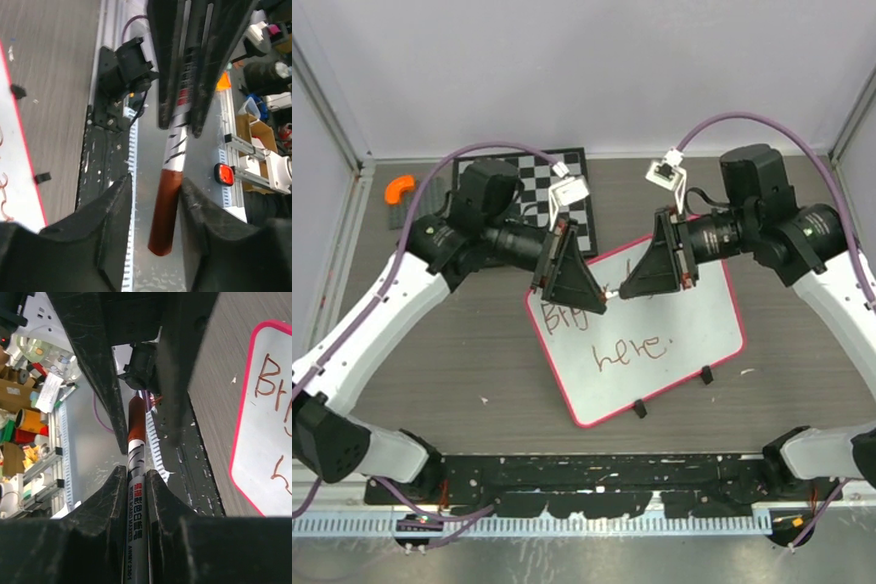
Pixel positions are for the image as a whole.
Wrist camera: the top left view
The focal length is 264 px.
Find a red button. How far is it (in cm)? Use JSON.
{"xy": [223, 175], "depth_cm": 78.8}
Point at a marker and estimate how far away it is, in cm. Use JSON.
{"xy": [175, 155], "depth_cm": 12.8}
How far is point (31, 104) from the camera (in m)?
0.45
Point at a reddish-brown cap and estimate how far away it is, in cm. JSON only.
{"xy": [166, 213], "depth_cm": 12.8}
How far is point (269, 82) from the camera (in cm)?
344.0
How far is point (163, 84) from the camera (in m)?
0.12
